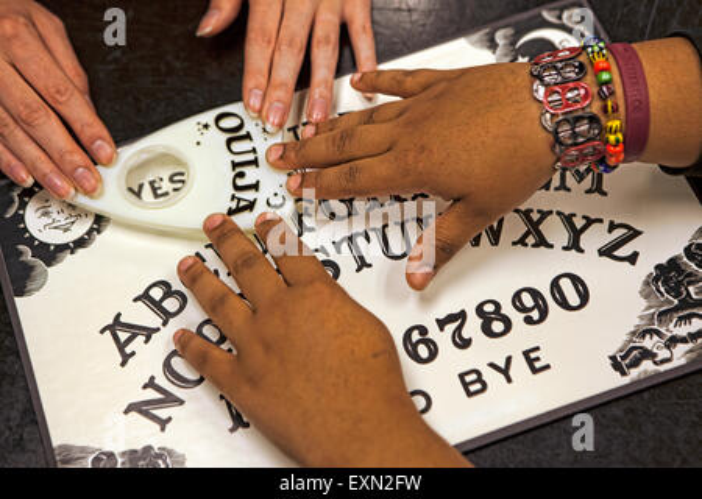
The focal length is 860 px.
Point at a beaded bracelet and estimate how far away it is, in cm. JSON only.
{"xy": [607, 106], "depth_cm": 39.0}
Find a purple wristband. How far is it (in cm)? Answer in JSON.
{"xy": [634, 100], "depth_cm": 39.1}
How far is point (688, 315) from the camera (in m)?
0.422
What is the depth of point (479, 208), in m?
0.399
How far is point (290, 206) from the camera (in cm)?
44.0
